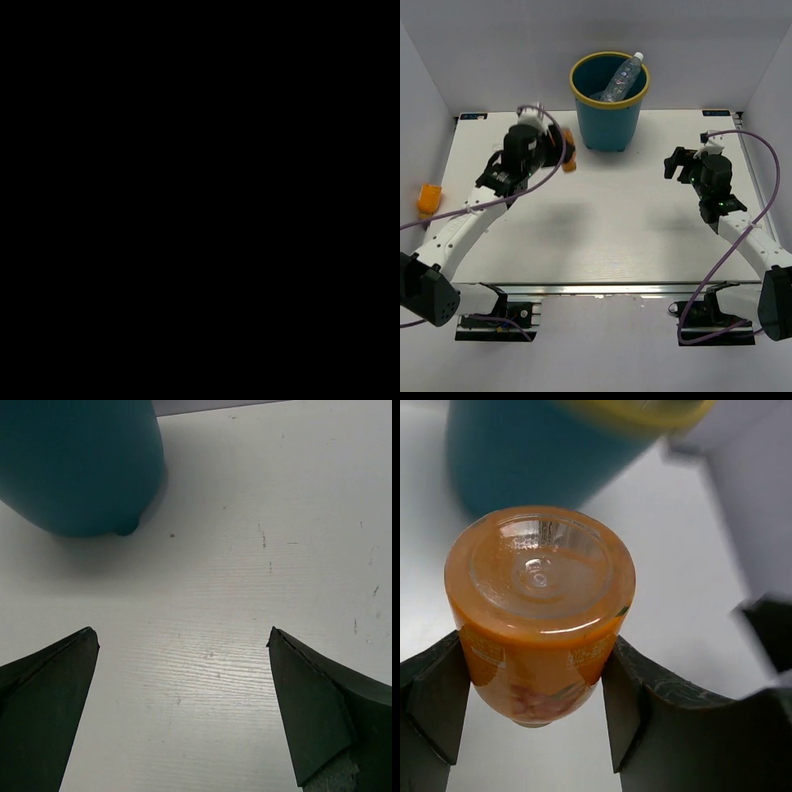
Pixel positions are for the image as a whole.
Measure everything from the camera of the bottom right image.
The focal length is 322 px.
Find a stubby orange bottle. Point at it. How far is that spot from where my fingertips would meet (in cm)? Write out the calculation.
Where the fingertips would meet: pixel (537, 635), depth ≈ 14.9 cm
Stubby orange bottle: pixel (539, 596), depth ≈ 9.1 cm
Ahead = object depth − fingertip depth = 9.1 − 14.9 = -5.8 cm
Right of the fingertips ≈ 0.3 cm
Down from the fingertips ≈ -1.8 cm
Straight-line distance = √(ahead² + right² + down²) = √((-5.8)² + 0.3² + (-1.8)²) = 6.1 cm
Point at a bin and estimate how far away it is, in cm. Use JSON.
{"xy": [531, 457], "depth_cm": 30.9}
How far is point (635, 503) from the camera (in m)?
0.58
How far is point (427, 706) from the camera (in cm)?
8.3
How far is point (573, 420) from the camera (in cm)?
25.4
